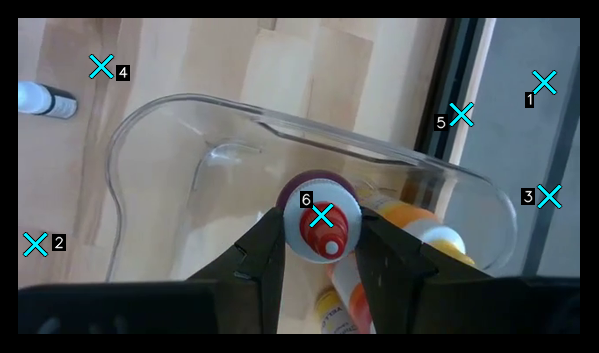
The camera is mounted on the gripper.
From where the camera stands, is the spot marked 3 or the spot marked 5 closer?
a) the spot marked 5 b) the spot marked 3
a)
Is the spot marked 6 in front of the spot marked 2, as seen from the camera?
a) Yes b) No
a)
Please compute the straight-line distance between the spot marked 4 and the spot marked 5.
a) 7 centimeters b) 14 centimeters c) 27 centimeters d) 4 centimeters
c)
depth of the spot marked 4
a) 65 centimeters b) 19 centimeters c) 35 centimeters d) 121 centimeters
b)
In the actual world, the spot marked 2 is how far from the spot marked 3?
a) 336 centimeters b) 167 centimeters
b)
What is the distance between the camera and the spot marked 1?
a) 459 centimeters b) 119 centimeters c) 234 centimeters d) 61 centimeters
b)
